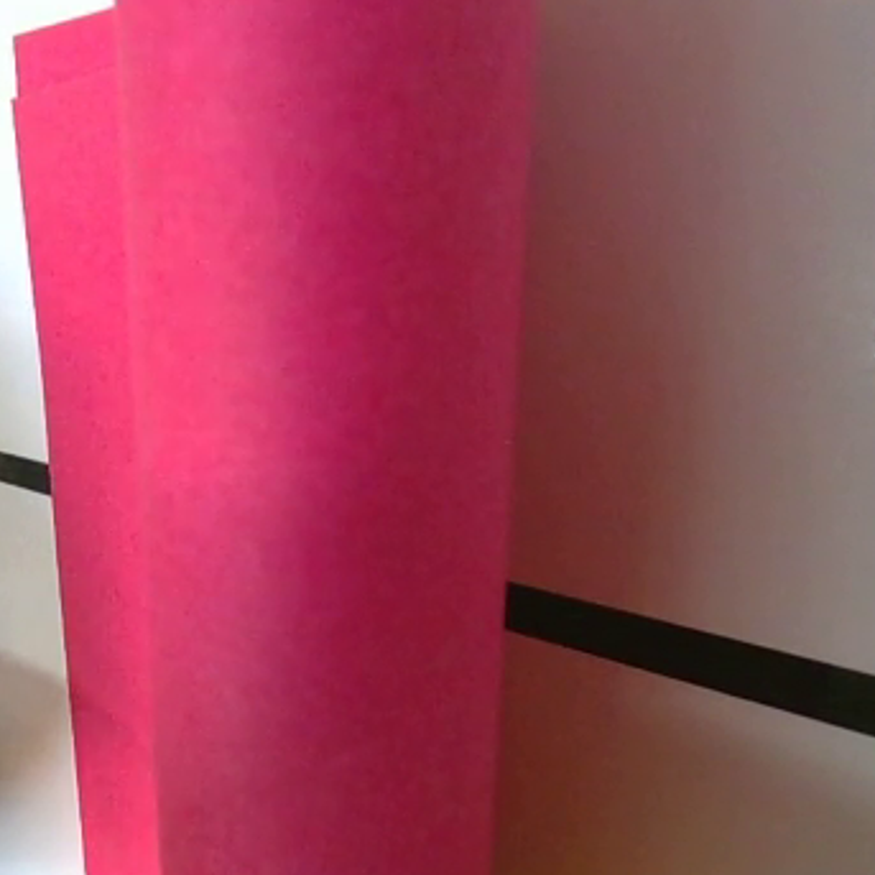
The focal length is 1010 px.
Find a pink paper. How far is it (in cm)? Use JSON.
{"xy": [327, 118], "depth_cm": 4.0}
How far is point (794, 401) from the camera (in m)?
0.061
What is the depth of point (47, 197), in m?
0.109
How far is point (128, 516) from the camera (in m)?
0.111
